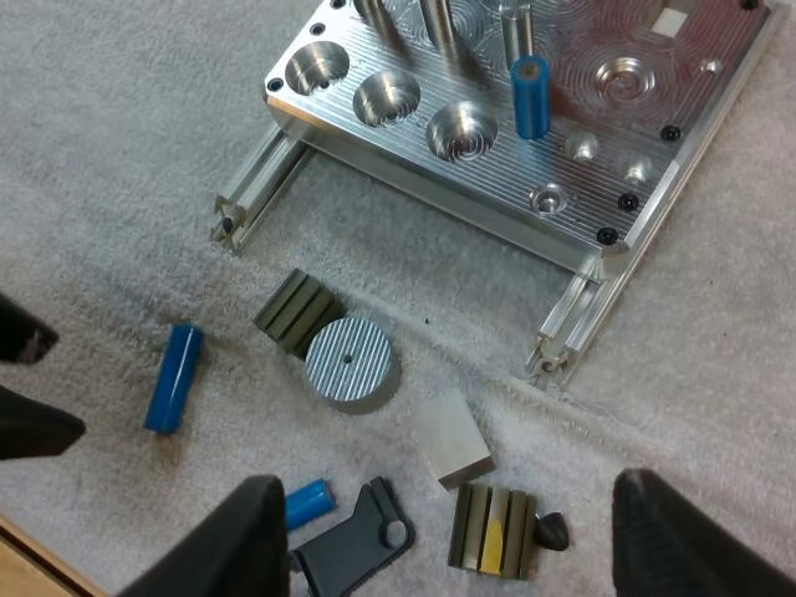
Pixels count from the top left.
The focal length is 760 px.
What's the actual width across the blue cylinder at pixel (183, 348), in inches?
0.7 inches
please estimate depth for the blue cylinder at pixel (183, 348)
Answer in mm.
458 millimeters
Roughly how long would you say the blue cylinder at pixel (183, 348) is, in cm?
6.5 centimeters
